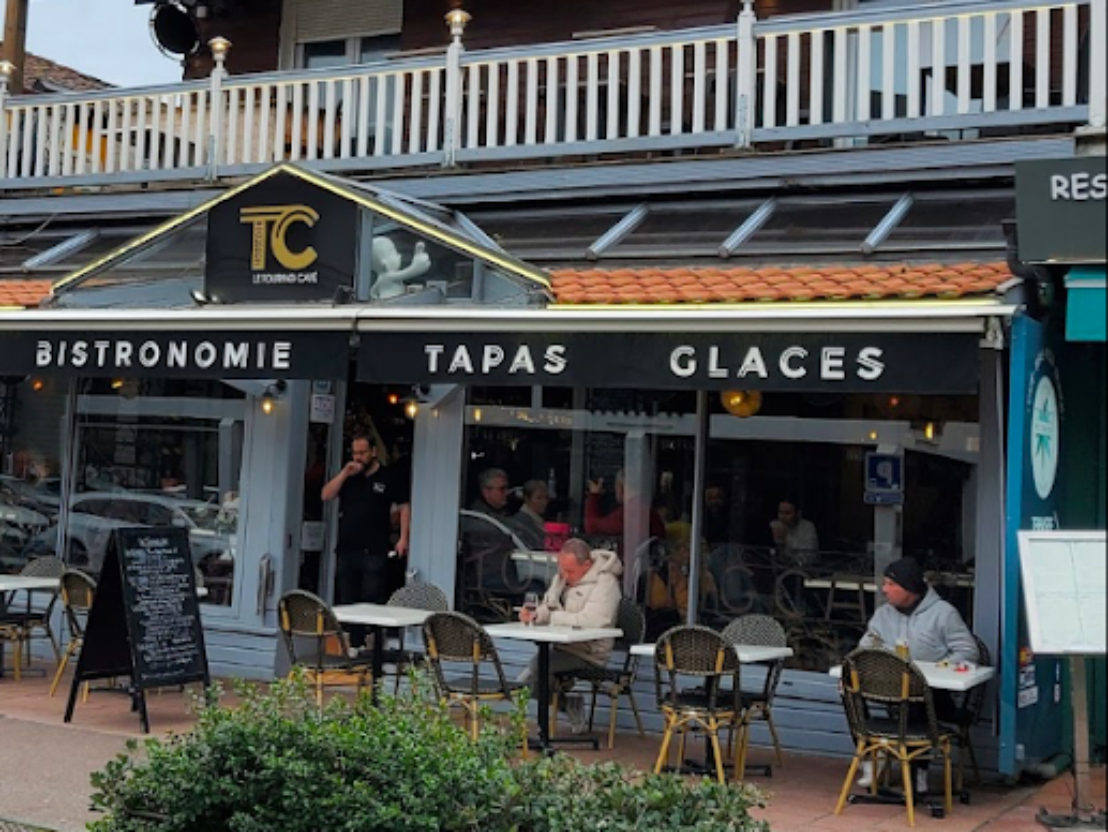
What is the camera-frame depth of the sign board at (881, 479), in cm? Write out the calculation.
Opposite edges: (882, 452), (882, 506)
Physical size across the line of sight: about 32.4 cm
Size in the image = 506 - 452 = 54 px
Focal length: about 1700 px
Distance from the camera = focal length * physical size / size in the image = 1700 * 32.4 / 54 = 1020.0 cm
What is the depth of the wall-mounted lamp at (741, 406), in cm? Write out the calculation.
Opposite edges: (720, 403), (762, 403)
Physical size across the line of sight: about 26.0 cm
Size in the image = 762 - 720 = 42 px
Distance from the camera = focal length * physical size / size in the image = 1700 * 26.0 / 42 = 1052.4 cm
